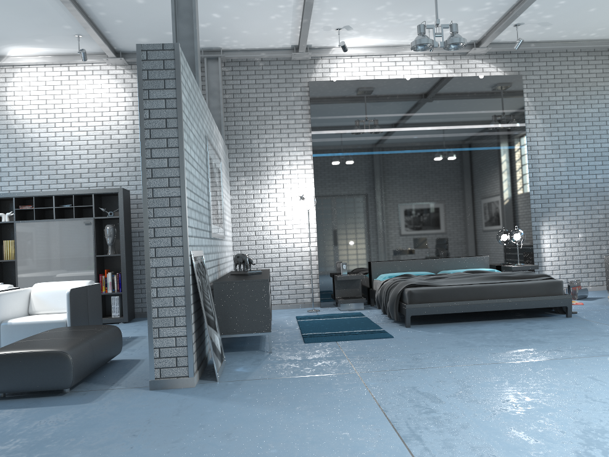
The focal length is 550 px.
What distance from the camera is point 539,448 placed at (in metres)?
2.48

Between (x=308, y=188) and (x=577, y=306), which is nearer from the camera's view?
(x=577, y=306)

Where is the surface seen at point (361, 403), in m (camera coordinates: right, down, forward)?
(0.35, 1.06, 3.32)

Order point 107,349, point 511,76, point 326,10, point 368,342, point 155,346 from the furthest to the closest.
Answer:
point 511,76 → point 326,10 → point 368,342 → point 107,349 → point 155,346

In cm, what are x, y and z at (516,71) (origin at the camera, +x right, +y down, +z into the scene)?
(342, -254, 881)

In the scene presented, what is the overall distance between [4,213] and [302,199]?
4.24 meters

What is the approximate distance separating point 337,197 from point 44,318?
450 centimetres

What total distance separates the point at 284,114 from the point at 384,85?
161cm

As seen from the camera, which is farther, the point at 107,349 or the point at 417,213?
the point at 417,213

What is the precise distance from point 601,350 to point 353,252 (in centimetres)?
436

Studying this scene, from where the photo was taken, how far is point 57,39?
7632mm

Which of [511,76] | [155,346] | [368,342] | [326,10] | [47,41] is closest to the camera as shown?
[155,346]

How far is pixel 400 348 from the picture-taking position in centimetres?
493

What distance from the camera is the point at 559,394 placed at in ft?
10.8

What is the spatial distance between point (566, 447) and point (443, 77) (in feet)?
23.1

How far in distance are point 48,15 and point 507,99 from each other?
6.68m

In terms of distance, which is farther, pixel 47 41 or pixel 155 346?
pixel 47 41

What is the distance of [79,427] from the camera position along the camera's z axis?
3157 millimetres

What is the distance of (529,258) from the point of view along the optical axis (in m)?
8.57

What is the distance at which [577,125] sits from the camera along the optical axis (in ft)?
29.0

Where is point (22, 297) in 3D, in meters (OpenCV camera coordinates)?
(-3.03, 0.75, 5.90)

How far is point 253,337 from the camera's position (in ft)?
19.6

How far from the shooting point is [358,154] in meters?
8.47
